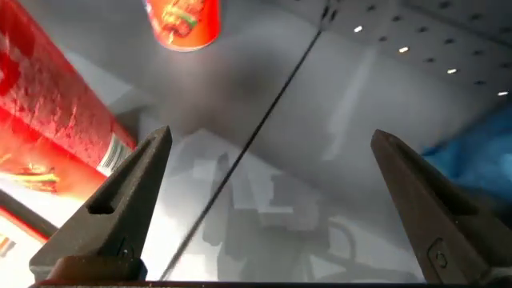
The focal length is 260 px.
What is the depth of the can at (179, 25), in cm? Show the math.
Actual span ≈ 6.6 cm
Edge pixels: (152, 25), (220, 25)
Span in pixels = 220 − 152 = 68 px
Depth = focal length × actual span / span in pixels = 260 × 6.6 / 68 = 25.2 cm
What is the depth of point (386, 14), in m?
0.24
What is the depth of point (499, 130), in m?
0.19
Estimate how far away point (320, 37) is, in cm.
29.3
